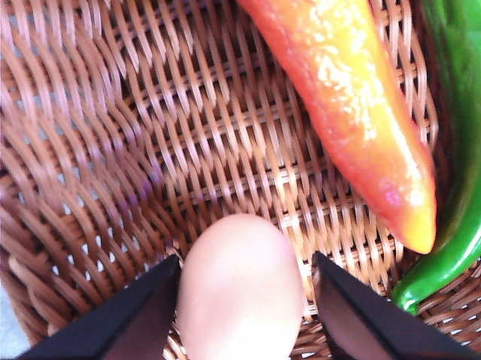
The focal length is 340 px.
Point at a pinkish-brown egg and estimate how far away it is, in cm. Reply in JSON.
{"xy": [239, 307], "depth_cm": 9.7}
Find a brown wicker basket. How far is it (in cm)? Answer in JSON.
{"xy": [155, 121], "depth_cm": 13.1}
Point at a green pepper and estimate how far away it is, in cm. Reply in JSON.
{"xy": [453, 20], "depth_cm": 10.4}
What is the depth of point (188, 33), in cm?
12.2
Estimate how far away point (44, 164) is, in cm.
9.2
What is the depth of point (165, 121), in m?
0.13
